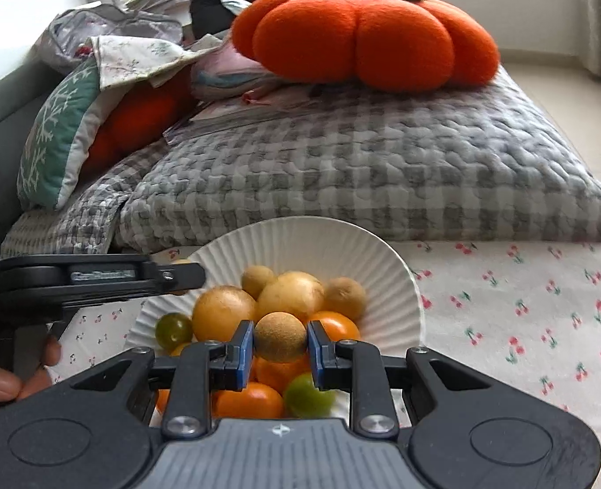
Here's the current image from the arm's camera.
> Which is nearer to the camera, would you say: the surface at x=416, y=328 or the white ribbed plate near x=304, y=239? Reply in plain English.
Measured from the camera, the closer of the surface at x=416, y=328 and the white ribbed plate near x=304, y=239 is the surface at x=416, y=328.
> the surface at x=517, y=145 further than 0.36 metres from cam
No
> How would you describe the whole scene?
A dark gripper reaches over a white plate of small round produce in tan, orange and green, set on a white cloth with a red cherry-like print. Behind it is a grey checked quilted surface with a puffy orange cushion on top. A teal pillow with a white snowflake-like pattern and some folded fabrics are off to the left, and part of a hand shows at the left edge.
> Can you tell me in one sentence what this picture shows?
A black gripper with blue-tipped jaws holds a small round brown item over a white ribbed plate of small potato-like and tomato-like produce.
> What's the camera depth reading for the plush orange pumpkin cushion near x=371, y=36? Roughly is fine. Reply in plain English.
From where the picture was taken, the plush orange pumpkin cushion near x=371, y=36 is about 0.28 metres away.
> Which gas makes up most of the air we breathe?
Nitrogen
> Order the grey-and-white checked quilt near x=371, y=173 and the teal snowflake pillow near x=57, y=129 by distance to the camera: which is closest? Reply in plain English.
In the comparison between the grey-and-white checked quilt near x=371, y=173 and the teal snowflake pillow near x=57, y=129, the closer to the camera is the grey-and-white checked quilt.
